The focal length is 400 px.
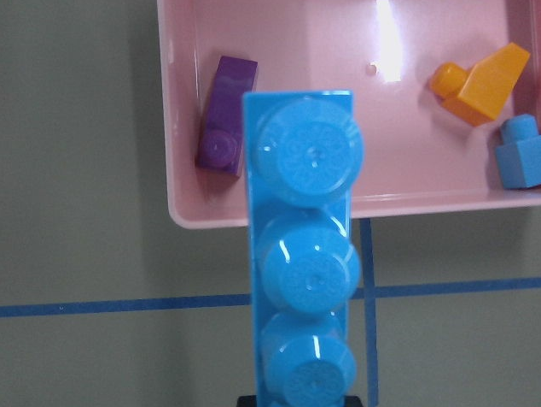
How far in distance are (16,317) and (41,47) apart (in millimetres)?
239

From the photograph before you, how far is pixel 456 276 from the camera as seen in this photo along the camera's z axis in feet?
1.174

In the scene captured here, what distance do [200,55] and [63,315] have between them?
0.850 feet

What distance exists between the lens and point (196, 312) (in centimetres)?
35.4

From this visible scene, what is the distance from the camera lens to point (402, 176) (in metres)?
0.354

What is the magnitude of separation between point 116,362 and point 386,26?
38.4 cm

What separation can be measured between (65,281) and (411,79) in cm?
35.6

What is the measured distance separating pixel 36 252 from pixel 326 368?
0.324m

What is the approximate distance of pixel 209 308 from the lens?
0.354 meters

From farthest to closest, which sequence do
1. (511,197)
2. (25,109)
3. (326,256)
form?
(25,109), (511,197), (326,256)

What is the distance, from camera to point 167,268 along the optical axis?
353mm

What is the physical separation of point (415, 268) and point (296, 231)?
279 millimetres

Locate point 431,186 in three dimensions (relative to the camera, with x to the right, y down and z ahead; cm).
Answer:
(14.4, -1.5, 35.5)

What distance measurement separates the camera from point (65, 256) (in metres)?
0.351

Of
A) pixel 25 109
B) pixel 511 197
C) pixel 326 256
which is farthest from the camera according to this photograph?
pixel 25 109

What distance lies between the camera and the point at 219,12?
35.0 cm

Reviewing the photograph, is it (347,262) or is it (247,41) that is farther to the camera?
(247,41)

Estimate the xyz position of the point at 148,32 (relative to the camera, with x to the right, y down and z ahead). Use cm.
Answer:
(-10.8, -15.0, 35.1)

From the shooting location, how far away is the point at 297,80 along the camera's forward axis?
35.2 centimetres

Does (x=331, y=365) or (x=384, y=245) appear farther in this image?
(x=384, y=245)

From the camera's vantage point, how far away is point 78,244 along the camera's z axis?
0.351 metres

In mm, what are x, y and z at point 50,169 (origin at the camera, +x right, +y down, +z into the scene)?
(-193, -30, 350)
